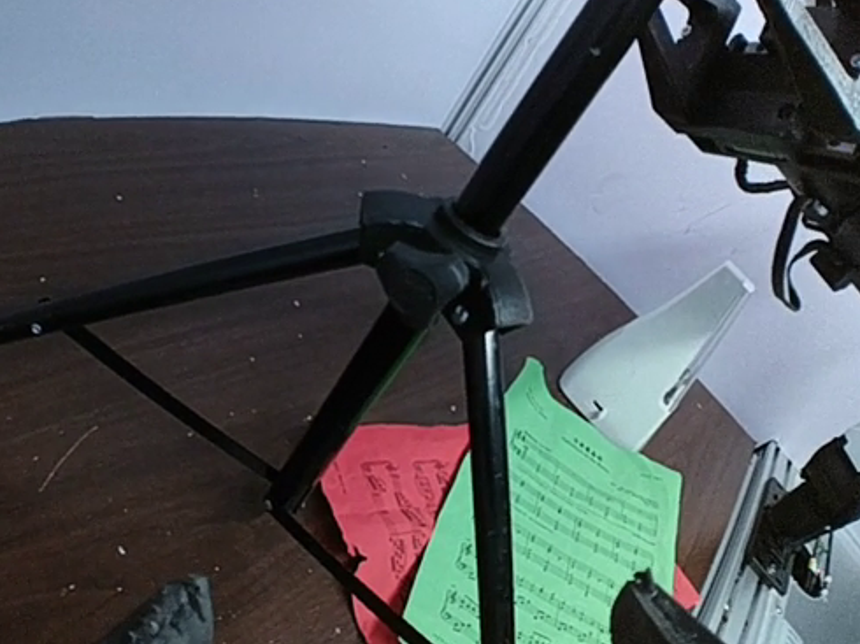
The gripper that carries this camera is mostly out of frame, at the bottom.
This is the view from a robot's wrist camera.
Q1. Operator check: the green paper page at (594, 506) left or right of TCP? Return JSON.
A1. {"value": "right"}

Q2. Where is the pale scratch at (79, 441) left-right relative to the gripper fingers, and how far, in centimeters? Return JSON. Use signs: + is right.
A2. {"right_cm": -18.7}

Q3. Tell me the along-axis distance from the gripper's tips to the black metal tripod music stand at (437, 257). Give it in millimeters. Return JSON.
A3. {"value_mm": 103}

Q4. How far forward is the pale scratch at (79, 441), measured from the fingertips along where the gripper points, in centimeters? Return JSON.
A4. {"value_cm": 17.0}

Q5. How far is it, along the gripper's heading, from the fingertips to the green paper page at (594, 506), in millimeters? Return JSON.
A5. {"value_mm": 287}

